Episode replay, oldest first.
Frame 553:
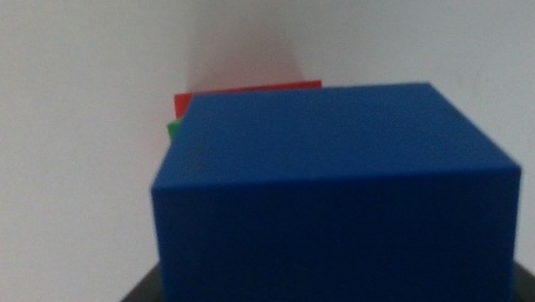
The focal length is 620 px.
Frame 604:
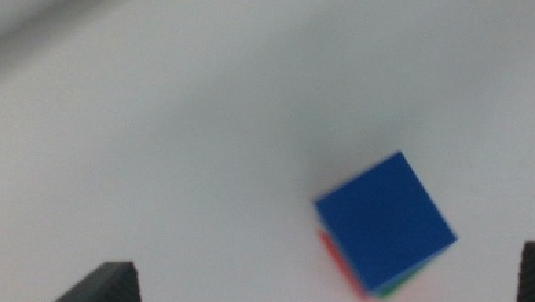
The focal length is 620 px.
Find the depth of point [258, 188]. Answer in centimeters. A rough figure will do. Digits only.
47
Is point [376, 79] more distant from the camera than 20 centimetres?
yes
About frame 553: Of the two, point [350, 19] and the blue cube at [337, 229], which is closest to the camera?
blue cube at [337, 229]
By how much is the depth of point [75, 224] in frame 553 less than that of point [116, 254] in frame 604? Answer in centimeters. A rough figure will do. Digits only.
21
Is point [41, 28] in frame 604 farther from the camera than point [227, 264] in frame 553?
yes
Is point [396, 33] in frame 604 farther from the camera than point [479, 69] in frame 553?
yes
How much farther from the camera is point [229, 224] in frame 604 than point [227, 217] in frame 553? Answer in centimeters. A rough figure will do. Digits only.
37
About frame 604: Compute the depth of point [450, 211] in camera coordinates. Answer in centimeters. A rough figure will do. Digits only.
44
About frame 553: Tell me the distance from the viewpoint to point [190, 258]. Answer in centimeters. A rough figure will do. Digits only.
10
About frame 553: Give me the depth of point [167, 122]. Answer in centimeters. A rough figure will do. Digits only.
26
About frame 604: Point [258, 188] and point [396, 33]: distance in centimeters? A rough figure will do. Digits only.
16
